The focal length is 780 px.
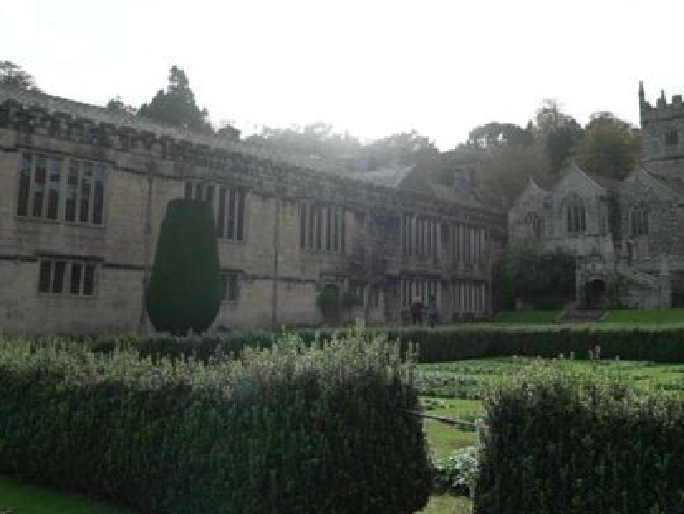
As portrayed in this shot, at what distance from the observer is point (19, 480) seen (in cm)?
1021

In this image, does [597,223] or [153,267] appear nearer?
[153,267]

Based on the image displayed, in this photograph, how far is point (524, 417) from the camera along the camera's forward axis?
6327mm

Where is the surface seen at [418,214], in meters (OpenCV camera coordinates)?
(4.13, -2.40, 43.45)

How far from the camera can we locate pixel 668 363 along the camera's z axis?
2590 centimetres

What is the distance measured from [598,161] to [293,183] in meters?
50.7

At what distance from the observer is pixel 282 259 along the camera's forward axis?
3456 cm

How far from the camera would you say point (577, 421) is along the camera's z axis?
6.02m

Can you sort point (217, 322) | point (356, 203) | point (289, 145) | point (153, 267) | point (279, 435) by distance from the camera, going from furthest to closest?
point (289, 145) → point (356, 203) → point (217, 322) → point (153, 267) → point (279, 435)

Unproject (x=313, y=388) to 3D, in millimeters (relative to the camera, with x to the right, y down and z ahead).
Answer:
(-277, 1214, 7466)

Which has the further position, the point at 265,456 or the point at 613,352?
the point at 613,352

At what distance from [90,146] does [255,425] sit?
72.0ft

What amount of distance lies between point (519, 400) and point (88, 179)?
23.5 m

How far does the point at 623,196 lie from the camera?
61.0m

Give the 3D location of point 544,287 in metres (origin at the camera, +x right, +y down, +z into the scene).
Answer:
(13.08, 1.88, 52.16)

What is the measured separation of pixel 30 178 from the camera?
2551cm

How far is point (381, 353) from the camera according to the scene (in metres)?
7.88

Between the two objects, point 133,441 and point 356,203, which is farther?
point 356,203

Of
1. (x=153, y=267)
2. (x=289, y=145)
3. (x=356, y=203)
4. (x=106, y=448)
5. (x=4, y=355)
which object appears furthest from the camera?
(x=289, y=145)

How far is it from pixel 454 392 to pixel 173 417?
9.20 metres

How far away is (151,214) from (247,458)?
2252 cm

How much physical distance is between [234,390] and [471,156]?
240ft

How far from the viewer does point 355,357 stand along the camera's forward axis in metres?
7.67
